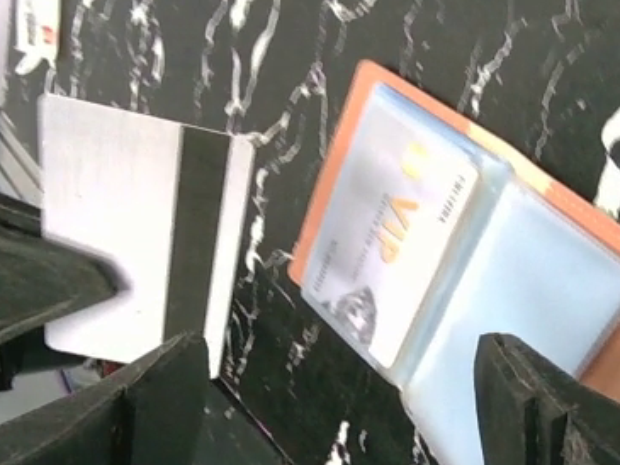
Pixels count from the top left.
Which has more distance from the camera: the surface at (x=138, y=104) or the surface at (x=129, y=245)?
Answer:
The surface at (x=138, y=104), by depth.
Which has more distance from the camera: the surface at (x=34, y=175) or the surface at (x=189, y=116)?
Answer:
The surface at (x=34, y=175), by depth.
Which has more distance from the camera: the surface at (x=318, y=129) or the surface at (x=396, y=343)?
Answer:
The surface at (x=318, y=129), by depth.
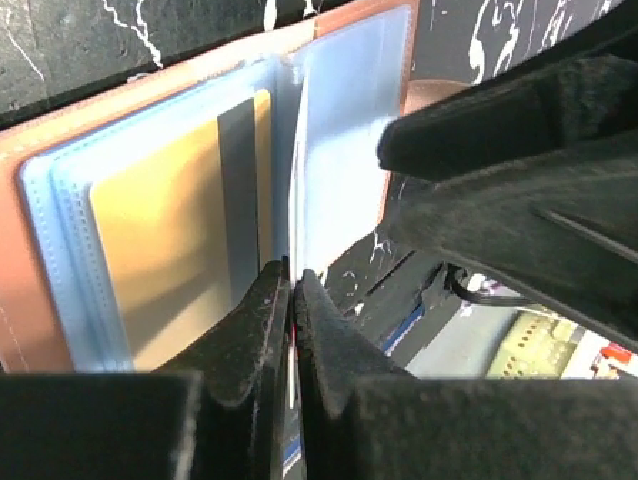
Which has more distance from the camera: the surface at (x=133, y=319) or the surface at (x=388, y=290)?
Answer:
The surface at (x=388, y=290), by depth.
Which has more distance from the camera: the surface at (x=387, y=323) or the surface at (x=478, y=26)?
Answer:
The surface at (x=387, y=323), by depth.
Which has more distance from the camera: the surface at (x=611, y=199) or the surface at (x=513, y=420)?
Answer:
The surface at (x=611, y=199), by depth.
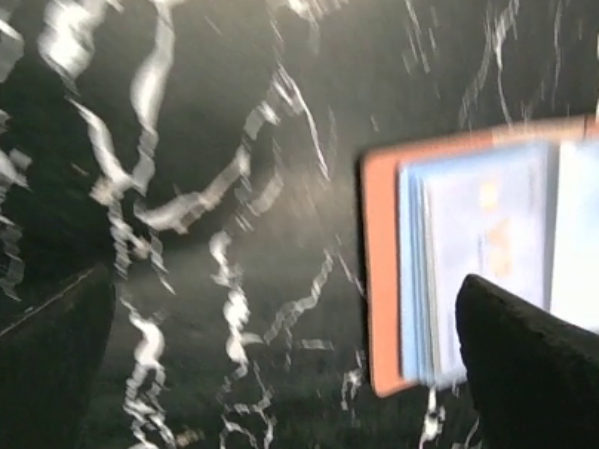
Which has more distance from the camera: the surface at (x=589, y=163) or the surface at (x=561, y=426)?
Answer:
The surface at (x=589, y=163), by depth.
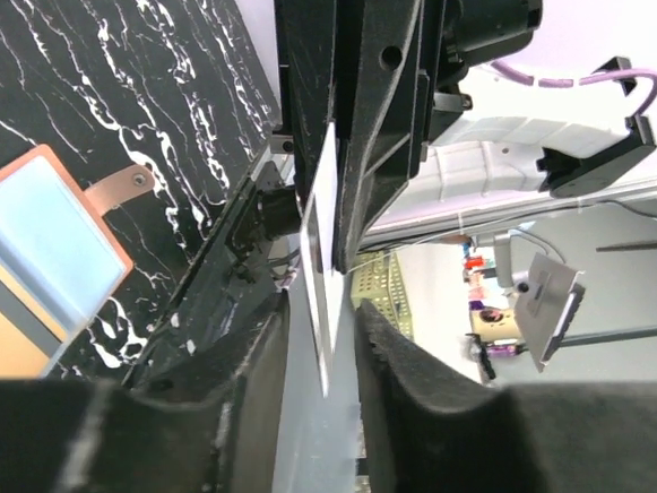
Which has more distance from the camera: the surface at (x=387, y=385) or the surface at (x=178, y=349)?
Answer:
The surface at (x=178, y=349), by depth.
